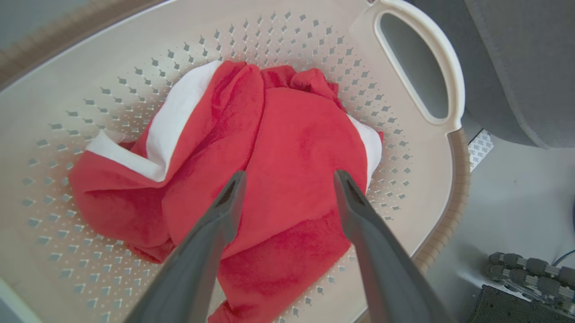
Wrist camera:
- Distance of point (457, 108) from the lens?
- 5.3 in.
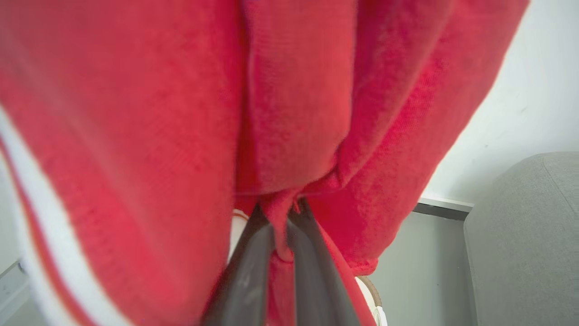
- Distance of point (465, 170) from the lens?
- 21.3 in.
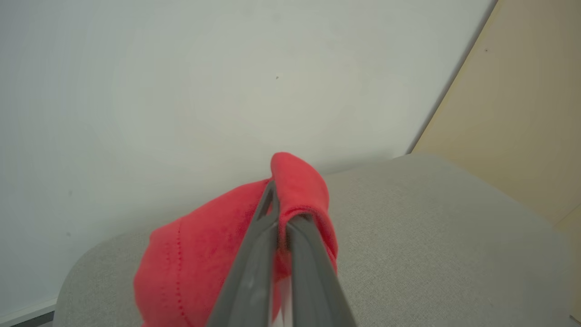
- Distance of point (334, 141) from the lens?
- 27.3 in.
